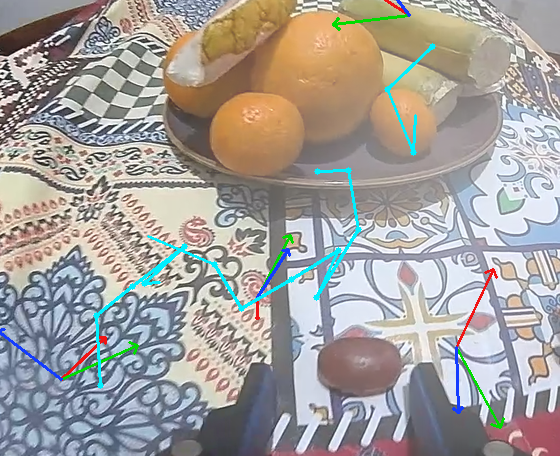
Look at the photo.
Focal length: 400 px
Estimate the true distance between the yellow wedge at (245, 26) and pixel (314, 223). It's about 8.6 cm.
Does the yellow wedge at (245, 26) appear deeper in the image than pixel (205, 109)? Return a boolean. false
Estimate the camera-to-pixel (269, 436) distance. 10.2 cm from the camera.
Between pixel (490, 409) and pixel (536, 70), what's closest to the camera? pixel (490, 409)
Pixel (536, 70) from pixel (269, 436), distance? They're about 34.6 cm apart.
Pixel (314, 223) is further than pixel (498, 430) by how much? 6.4 cm farther.
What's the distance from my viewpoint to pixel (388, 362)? Roughly 12.0 cm from the viewpoint.
